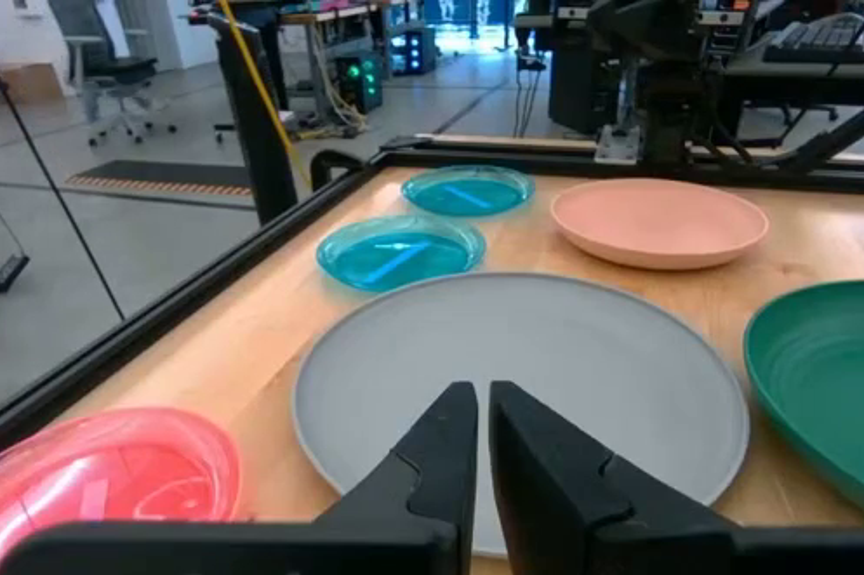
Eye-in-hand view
1. To spot the dark green plate near (863,348) near the beginning of an edge-to-edge sweep of the photo, should the sweep begin at the left or right edge?
a) left
b) right
b
2. Is a left pan the correct fix for the dark green plate near (863,348) being off-centre?
a) yes
b) no
b
